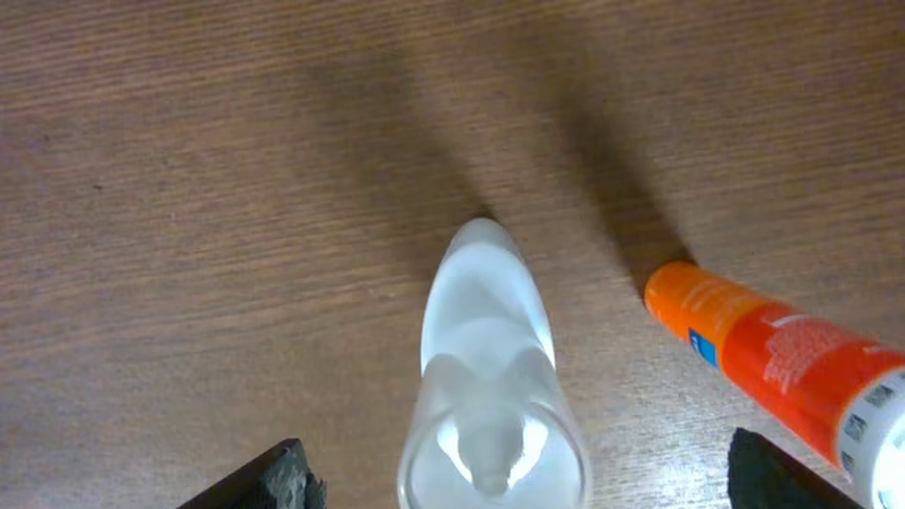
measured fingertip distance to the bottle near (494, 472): 1.5 cm.
